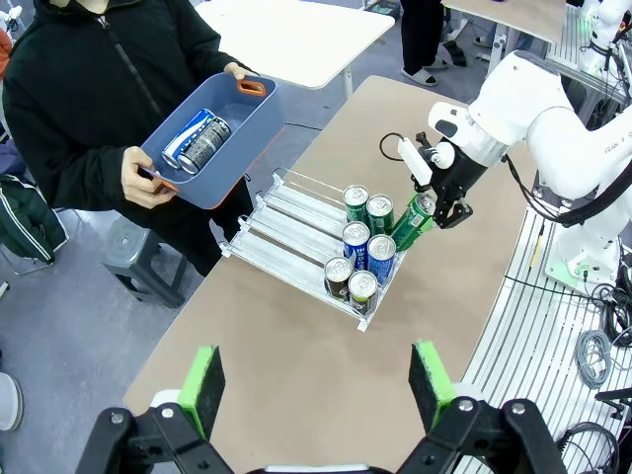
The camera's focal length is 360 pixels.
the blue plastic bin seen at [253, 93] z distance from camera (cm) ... 71.9
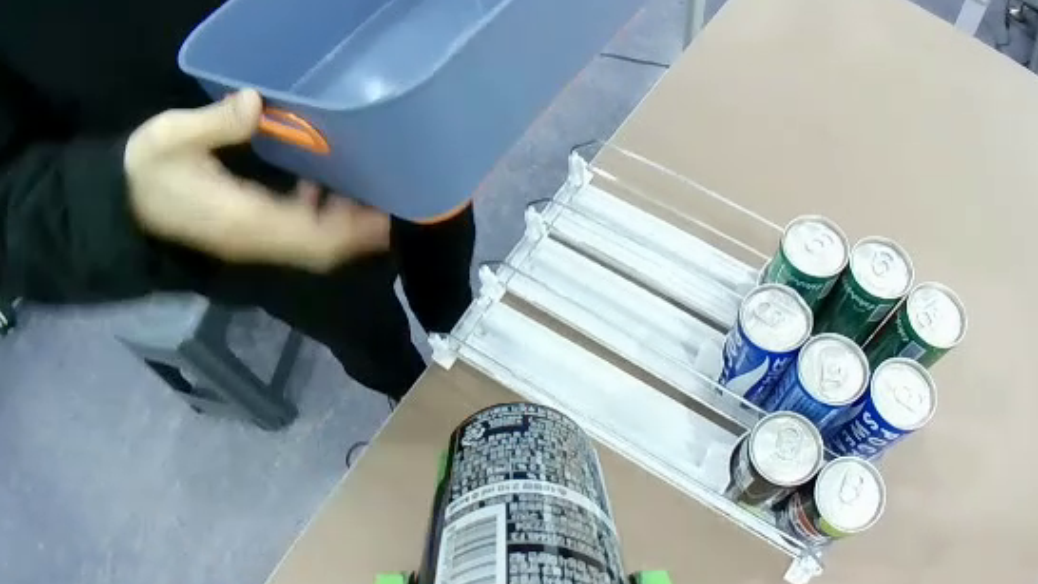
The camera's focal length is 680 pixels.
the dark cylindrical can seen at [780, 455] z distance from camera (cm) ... 43.6
